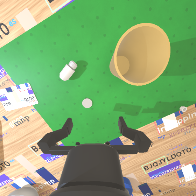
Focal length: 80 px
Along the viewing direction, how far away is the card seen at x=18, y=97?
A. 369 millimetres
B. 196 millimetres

B

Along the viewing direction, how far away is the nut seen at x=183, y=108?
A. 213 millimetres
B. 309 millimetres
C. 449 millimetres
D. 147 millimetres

A

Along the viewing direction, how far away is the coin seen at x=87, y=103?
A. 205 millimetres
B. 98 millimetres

A

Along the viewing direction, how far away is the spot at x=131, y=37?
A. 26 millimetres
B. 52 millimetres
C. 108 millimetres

C

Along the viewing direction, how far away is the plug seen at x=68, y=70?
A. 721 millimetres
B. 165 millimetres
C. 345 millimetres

B

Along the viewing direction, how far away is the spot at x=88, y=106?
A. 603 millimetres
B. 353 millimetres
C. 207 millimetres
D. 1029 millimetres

C

